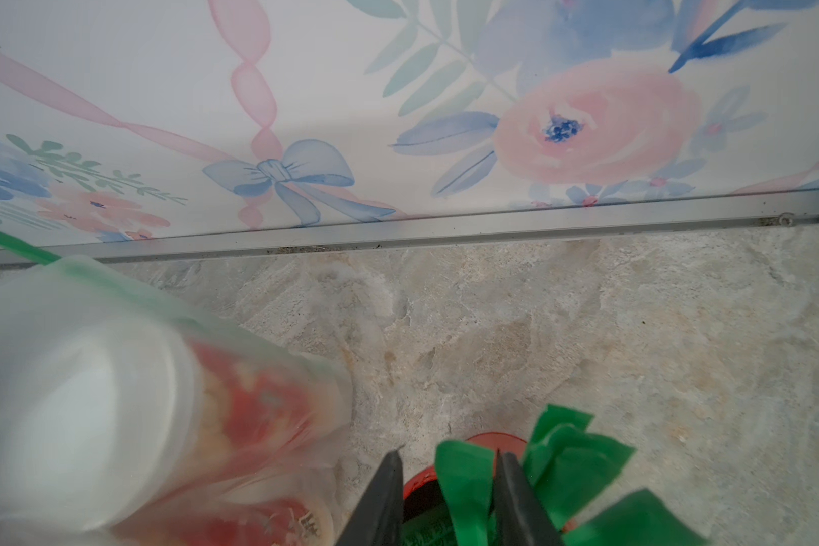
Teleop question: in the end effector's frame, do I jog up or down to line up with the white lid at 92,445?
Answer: Down
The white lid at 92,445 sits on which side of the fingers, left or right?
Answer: Left
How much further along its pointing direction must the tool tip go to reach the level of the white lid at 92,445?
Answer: 1.3 inches
